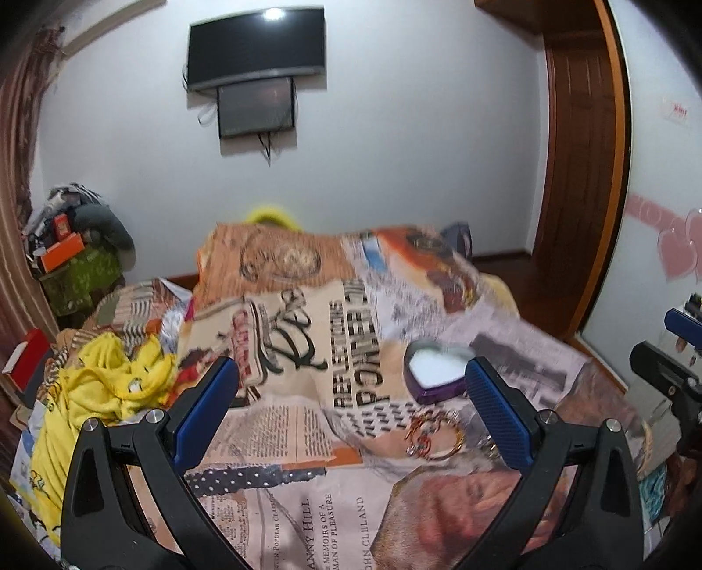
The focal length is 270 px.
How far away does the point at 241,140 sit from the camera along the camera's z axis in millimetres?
1214

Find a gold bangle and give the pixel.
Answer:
(438,437)

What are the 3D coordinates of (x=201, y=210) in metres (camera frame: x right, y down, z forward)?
(-0.855, -0.413, 1.327)

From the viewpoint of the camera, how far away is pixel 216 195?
4.323 ft

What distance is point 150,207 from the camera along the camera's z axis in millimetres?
1217

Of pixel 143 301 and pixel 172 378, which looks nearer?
pixel 172 378

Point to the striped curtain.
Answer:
(17, 176)

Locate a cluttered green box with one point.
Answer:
(79, 276)

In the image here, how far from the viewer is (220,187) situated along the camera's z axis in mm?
1305

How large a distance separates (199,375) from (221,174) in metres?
1.246

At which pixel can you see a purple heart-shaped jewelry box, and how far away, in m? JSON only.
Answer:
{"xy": [435, 372], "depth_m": 0.328}

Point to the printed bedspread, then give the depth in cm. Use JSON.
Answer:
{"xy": [307, 350], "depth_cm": 39.0}

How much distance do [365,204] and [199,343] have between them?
50.62 inches

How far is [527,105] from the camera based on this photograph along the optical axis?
1413 millimetres

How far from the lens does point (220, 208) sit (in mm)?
1354

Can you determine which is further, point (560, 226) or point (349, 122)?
point (560, 226)

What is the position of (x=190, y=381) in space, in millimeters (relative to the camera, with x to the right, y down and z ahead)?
(-281, 172, 387)

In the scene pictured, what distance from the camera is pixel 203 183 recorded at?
49.70 inches

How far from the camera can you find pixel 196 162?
1194 mm

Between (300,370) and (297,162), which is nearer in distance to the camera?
(300,370)

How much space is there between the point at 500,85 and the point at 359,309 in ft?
6.496

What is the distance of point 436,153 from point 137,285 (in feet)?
5.736

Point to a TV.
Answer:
(256, 44)
